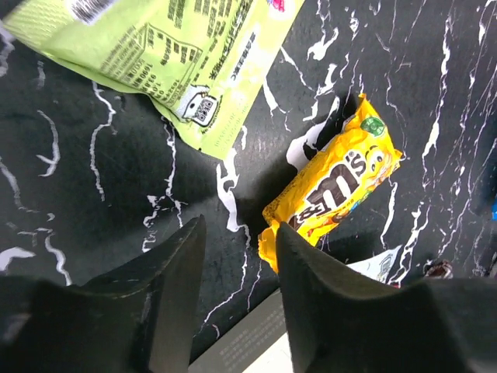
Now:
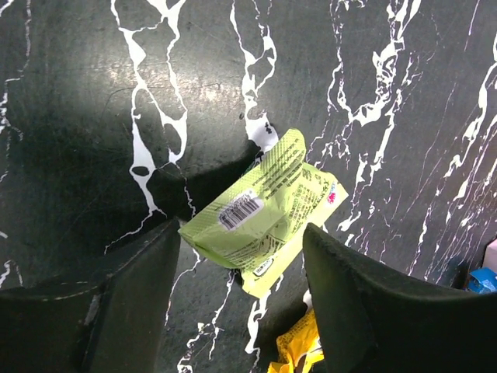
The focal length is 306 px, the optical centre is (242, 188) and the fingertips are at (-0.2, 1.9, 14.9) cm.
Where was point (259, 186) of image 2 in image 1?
out of view
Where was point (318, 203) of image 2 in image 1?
[250, 3]
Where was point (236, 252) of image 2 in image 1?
[113, 58]
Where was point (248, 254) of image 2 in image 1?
[131, 59]
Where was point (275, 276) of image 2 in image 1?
[232, 128]
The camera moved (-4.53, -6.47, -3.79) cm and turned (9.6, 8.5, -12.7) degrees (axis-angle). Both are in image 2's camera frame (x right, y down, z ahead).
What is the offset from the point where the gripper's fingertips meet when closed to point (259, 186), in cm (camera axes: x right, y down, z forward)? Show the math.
In image 1: out of view, so can't triangulate
Depth ≈ 14.1 cm
Right of the camera = (x - centre x) * depth / focal length = (259 - 242) * 14.1 / 306 = 0.8 cm
Down from the camera = (y - centre y) * depth / focal length = (186 - 188) * 14.1 / 306 = -0.1 cm
From the fingertips = (right, down, depth) - fingertips = (0.8, -0.1, 14.1) - (-0.2, 1.9, 14.9) = (1.0, -2.0, -0.8) cm
Between the fingers? no
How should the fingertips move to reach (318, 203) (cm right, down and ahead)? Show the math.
In image 1: (250, 3)
Lens distortion: small
Without the rotation = (250, 3) rotated by (-9.6, -8.5, 12.7) degrees = (238, 68)
Parallax in y = 68 - 203 = -135 px
Pixels from centre = 68 - 188 = -120 px
Depth = (focal length * move down - pixels from centre * move ahead) / parallax = (306 * (-6.47) - (-120) * (-3.79)) / (-135) = (-1979.82 - 454.8) / (-135) = -2434.62 / (-135) = 18.0 cm
Right of the camera = (x - centre x) * depth / focal length = (318 - 242) * 18.0 / 306 = 4.5 cm
Down from the camera = (y - centre y) * depth / focal length = (203 - 188) * 18.0 / 306 = 0.9 cm
From the fingertips = (right, down, depth) - fingertips = (4.5, 0.9, 18.0) - (-0.2, 1.9, 14.9) = (4.7, -1.0, 3.1) cm
Between the fingers? no
